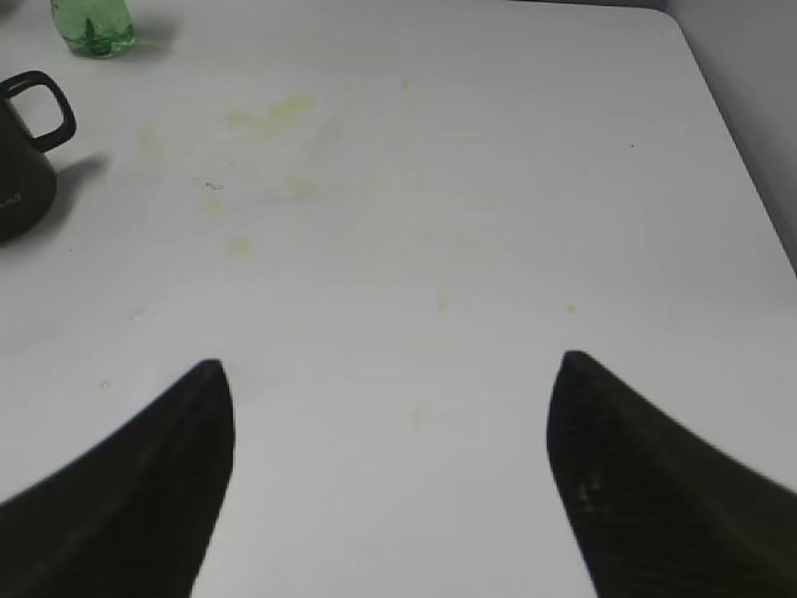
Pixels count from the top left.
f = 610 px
Q: How far must the end effector travel sideways and vertically to aim directly at the handle at pixel (29, 80)?
a) left: 22.4 centimeters / up: 2.5 centimeters
b) right: 22.4 centimeters / up: 2.5 centimeters
c) left: 22.4 centimeters / down: 2.5 centimeters
d) right: 22.4 centimeters / down: 2.5 centimeters
A: a
Q: is the black mug at pixel (29, 186) left of the jaws
a) No
b) Yes
A: b
Q: How far must the end effector move forward until its tips are level with the black mug at pixel (29, 186)?
a) 49.3 centimeters
b) 9.7 centimeters
c) 16.7 centimeters
d) 28.7 centimeters
A: d
